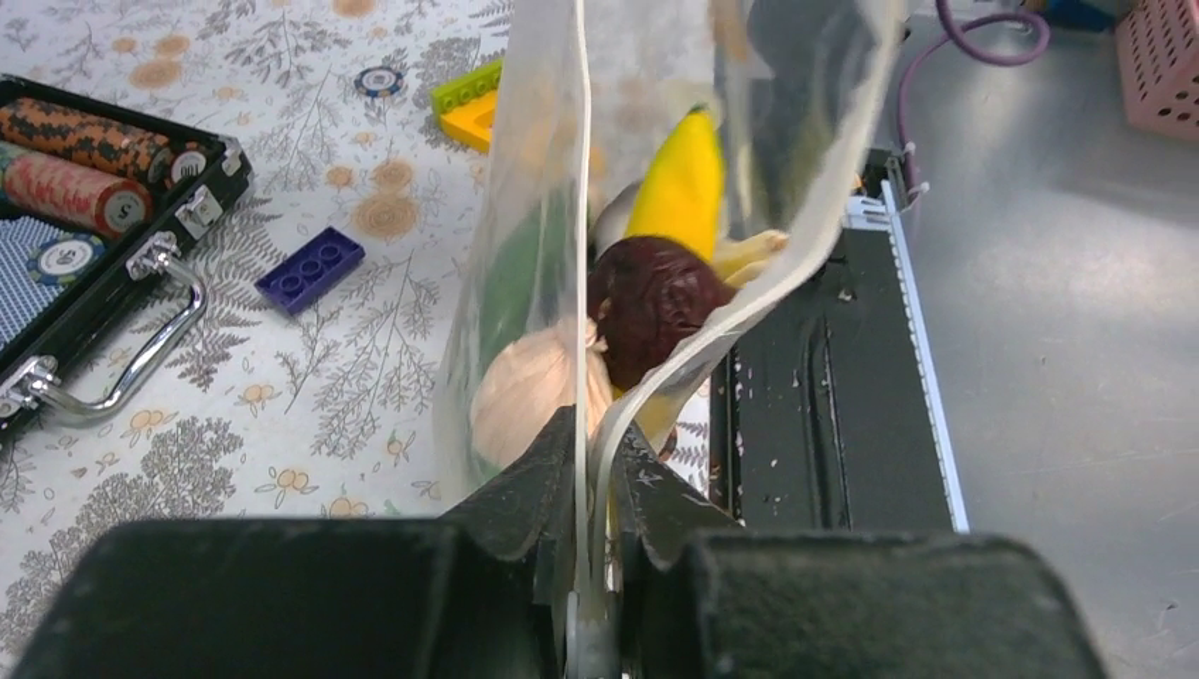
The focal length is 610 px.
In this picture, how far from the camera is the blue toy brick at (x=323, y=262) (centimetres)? Around 40.0 cm
